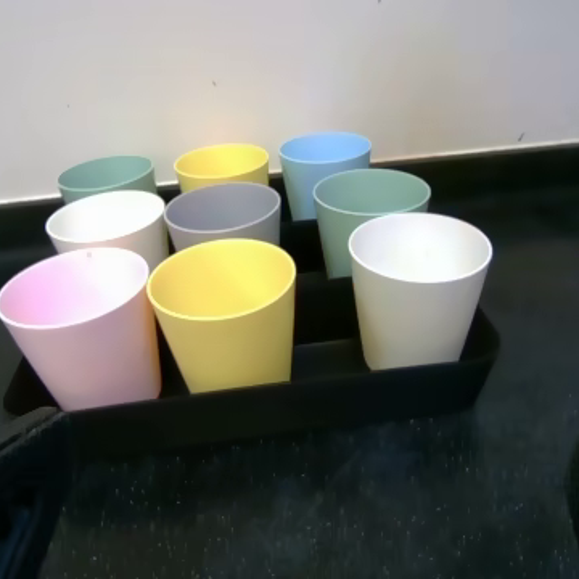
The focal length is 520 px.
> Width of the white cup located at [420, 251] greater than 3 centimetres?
Yes.
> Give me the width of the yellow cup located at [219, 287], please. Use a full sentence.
From the image, the width of the yellow cup located at [219, 287] is estimated at 6.6 centimetres.
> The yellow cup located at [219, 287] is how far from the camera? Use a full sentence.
The yellow cup located at [219, 287] lies at roughly 30.3 centimetres from the camera.
